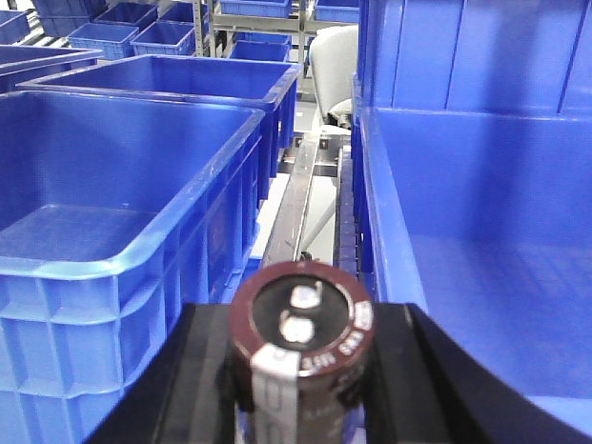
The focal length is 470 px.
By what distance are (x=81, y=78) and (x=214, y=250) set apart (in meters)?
0.482

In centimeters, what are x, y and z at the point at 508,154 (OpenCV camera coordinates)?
(25.1, -8.0, 55.5)

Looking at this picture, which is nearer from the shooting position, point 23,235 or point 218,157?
point 218,157

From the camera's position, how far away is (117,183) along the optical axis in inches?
25.02

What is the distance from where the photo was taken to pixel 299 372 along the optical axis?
0.275ft

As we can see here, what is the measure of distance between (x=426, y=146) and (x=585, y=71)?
0.613 ft

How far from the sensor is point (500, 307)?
48.4cm

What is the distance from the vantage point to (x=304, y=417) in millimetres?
90

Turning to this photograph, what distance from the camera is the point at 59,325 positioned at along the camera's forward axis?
23.5 centimetres

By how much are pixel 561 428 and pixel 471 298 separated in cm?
45.6

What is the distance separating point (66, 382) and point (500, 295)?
41.7 centimetres

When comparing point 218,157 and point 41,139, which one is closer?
point 218,157

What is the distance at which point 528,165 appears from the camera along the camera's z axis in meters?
0.556

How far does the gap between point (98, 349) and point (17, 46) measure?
96.5 cm

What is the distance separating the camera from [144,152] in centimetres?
61.3

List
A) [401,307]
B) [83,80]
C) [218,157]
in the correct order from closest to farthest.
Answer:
1. [401,307]
2. [218,157]
3. [83,80]

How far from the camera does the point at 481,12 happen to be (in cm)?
51.3

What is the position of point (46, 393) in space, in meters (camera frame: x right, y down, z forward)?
(-0.131, 0.091, 0.253)

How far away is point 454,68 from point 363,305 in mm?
513

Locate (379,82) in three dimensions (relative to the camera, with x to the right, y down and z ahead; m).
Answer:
(0.100, -0.167, 0.559)

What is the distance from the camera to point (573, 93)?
53.2cm

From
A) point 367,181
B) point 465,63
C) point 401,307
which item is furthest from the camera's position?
point 465,63

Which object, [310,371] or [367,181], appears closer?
[310,371]
